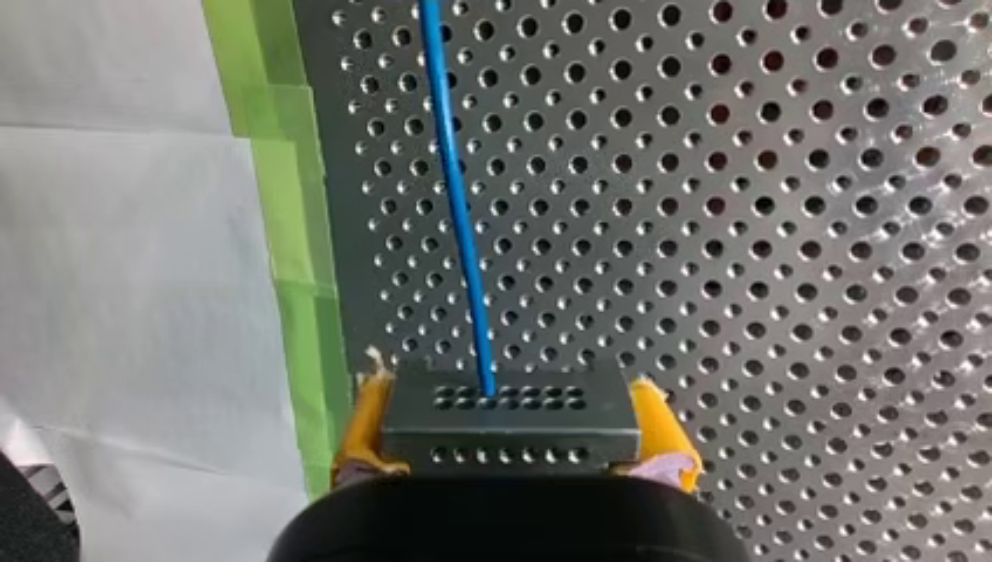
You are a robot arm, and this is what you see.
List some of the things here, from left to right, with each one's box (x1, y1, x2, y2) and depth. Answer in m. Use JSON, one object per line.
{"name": "white paper sheet", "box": [0, 129, 306, 562], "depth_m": 0.465}
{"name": "white paper sheet", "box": [0, 0, 229, 133], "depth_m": 0.387}
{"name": "green tape", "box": [204, 0, 351, 496], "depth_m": 0.346}

